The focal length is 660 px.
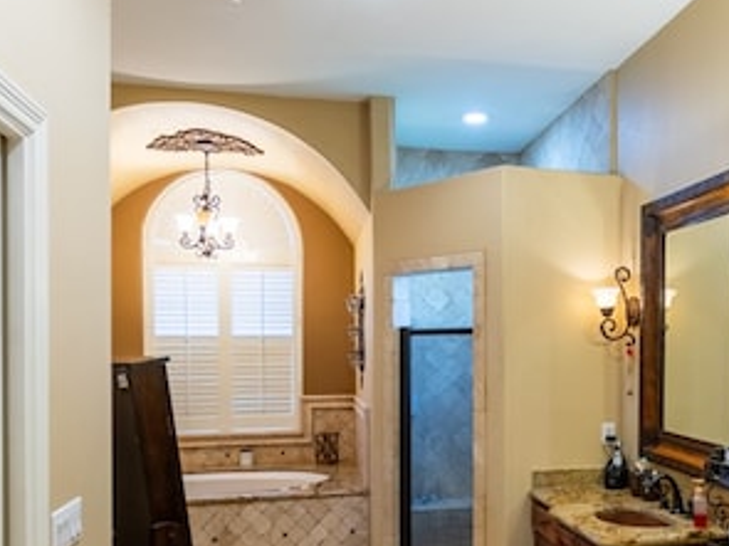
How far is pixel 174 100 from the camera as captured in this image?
14.5 feet

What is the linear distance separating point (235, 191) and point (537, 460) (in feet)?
12.1

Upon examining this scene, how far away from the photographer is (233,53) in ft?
12.8

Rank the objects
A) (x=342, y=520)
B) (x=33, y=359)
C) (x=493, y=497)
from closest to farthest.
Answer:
(x=33, y=359) → (x=493, y=497) → (x=342, y=520)

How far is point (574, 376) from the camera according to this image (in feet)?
11.4

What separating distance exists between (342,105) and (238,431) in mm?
2865

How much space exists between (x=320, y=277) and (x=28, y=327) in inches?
169

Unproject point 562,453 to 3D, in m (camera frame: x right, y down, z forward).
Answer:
(1.10, 1.00, 3.40)

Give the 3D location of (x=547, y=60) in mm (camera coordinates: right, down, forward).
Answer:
(1056, -1170, 3786)

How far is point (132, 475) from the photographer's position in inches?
100.0

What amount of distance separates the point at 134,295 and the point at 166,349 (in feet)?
1.69

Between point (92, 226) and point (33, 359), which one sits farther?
point (92, 226)

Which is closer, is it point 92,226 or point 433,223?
point 92,226

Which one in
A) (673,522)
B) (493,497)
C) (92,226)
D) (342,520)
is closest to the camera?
(92,226)

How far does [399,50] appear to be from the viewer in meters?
3.78

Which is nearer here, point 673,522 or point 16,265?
point 16,265

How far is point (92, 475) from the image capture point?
2083 mm

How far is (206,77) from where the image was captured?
4.26 metres

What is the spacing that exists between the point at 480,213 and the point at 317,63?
126 centimetres

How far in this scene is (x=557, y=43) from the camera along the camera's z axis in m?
3.57

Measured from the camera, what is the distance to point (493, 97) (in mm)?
4392

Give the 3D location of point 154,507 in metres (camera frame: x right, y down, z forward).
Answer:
(-0.78, 0.90, 2.53)

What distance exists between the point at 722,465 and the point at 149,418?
216 cm
